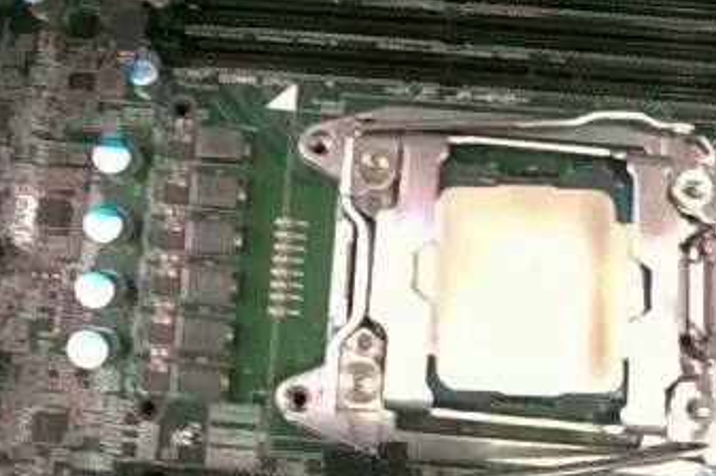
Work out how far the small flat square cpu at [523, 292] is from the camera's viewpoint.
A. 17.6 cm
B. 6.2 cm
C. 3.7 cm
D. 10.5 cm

A

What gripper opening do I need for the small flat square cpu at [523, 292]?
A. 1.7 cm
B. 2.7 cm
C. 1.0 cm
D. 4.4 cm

D

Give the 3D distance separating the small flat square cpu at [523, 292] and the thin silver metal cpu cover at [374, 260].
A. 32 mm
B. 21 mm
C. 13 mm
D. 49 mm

A

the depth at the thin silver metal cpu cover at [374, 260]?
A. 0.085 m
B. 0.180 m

B

